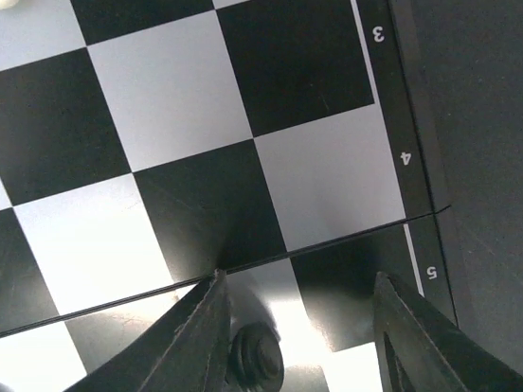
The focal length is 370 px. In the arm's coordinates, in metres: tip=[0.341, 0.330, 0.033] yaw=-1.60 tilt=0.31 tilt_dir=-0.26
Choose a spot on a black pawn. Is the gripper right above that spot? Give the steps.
Black pawn: pixel (256, 359)
Where the gripper would land: (300, 286)
Offset right in the image ~ -0.012 m
Offset up in the image ~ -0.014 m
Image right, in the arm's axes = (cos(yaw), sin(yaw)) = (cos(-1.60), sin(-1.60)) = (-0.029, -1.000)
Image up, in the arm's axes = (-sin(yaw), cos(yaw)) = (1.000, -0.029)
Move = offset right * image right + offset up * image up = -0.012 * (-0.029, -1.000) + (-0.014) * (1.000, -0.029) = (-0.014, 0.012) m
Goal = tip + move = (0.341, 0.330) + (-0.014, 0.012) = (0.327, 0.342) m
Distance to move = sqrt((-0.014)**2 + 0.012**2) = 0.018 m
Lined up (within 0.02 m)? 0.018 < 0.02, so yes
